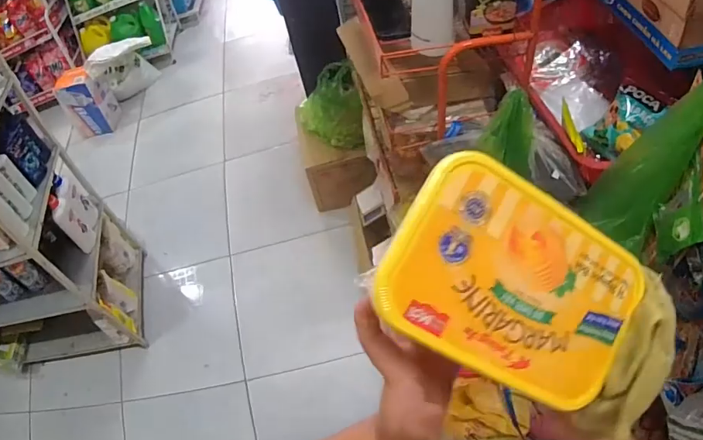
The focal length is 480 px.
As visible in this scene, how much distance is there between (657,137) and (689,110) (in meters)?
0.071

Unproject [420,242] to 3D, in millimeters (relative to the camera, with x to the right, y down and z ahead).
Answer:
(39, 13, 270)

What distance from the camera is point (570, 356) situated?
0.276 metres

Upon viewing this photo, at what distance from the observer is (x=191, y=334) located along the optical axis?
1714 millimetres

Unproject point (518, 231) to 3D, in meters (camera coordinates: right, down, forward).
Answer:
(0.101, 0.008, 0.278)

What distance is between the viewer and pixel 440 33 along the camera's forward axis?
0.781 m

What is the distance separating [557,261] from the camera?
28.0 centimetres

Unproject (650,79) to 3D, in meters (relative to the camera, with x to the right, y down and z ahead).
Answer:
(0.626, -0.288, 0.825)

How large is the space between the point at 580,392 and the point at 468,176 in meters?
0.163

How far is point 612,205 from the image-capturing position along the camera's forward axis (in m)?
0.699

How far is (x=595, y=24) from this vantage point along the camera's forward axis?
37.32 inches

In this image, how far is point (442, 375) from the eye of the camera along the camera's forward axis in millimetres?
342

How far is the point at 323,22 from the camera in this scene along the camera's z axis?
5.478 ft

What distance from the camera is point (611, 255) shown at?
28.5 centimetres
